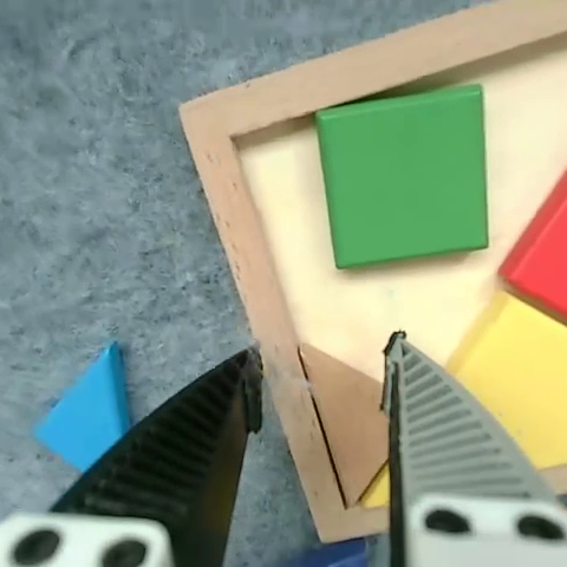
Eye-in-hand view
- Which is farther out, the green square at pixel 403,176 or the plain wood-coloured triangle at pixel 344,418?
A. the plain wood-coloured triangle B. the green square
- A. the plain wood-coloured triangle
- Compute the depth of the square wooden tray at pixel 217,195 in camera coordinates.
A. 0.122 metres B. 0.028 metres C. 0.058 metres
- A. 0.122 metres
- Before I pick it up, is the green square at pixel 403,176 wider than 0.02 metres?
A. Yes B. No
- A. Yes
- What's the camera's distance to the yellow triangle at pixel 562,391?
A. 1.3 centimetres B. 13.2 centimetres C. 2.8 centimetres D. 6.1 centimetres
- B. 13.2 centimetres
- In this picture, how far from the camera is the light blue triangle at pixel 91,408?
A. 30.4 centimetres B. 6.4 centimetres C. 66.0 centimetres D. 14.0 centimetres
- D. 14.0 centimetres
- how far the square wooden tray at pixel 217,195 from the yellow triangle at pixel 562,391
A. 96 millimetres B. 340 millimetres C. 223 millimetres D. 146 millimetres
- A. 96 millimetres
